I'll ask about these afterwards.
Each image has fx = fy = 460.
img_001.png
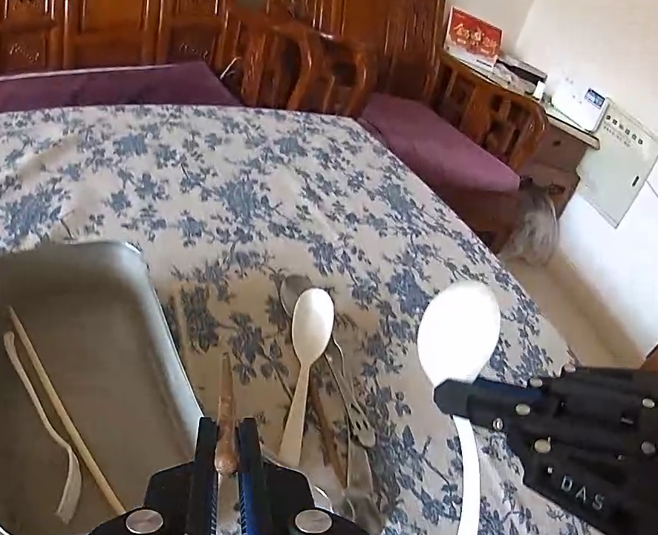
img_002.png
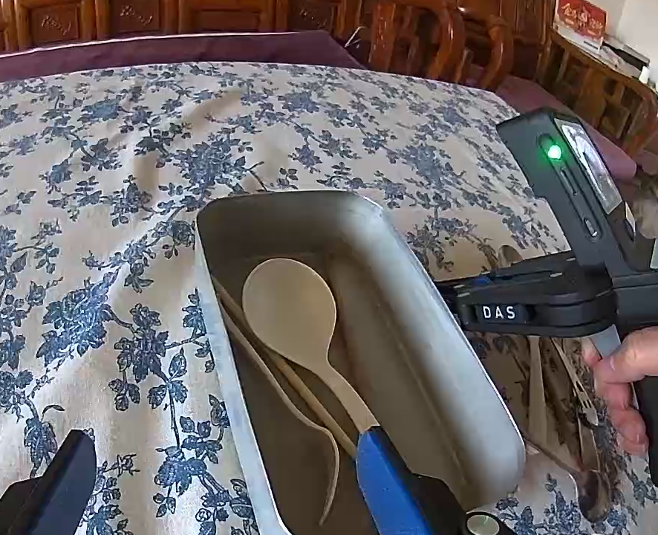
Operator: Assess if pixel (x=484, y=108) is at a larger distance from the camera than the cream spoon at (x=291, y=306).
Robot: yes
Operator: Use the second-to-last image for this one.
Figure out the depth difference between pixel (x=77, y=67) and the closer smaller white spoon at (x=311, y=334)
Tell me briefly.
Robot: Pixel (x=77, y=67) is farther by 69.6 cm.
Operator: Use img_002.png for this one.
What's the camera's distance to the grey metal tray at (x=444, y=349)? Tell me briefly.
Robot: That's 24.9 cm.
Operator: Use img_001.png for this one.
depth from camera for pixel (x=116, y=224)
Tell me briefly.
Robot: Somewhere near 40.9 cm.
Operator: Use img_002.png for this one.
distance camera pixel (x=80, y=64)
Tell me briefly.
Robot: 83.5 cm.
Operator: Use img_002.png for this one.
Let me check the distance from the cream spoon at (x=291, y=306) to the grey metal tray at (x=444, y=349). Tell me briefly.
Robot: That's roughly 9.1 cm.
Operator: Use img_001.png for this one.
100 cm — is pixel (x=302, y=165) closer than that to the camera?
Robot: yes
